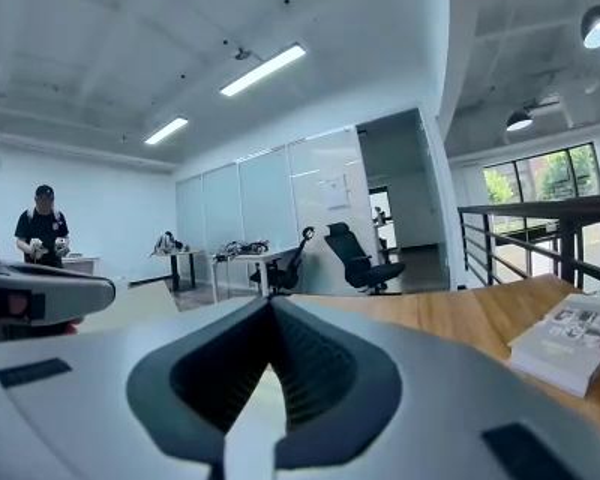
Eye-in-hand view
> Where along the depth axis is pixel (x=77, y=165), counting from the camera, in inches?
That's 119.7 inches.
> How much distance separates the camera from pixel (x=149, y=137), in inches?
Roughly 122.4 inches from the viewpoint.
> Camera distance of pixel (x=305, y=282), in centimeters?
It's roughly 352.0 centimeters from the lens.
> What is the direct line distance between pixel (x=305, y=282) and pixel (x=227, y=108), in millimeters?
3551 millimeters or so.
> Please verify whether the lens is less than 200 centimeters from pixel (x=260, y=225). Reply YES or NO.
NO
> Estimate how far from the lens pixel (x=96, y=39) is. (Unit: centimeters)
About 147.8 centimeters.
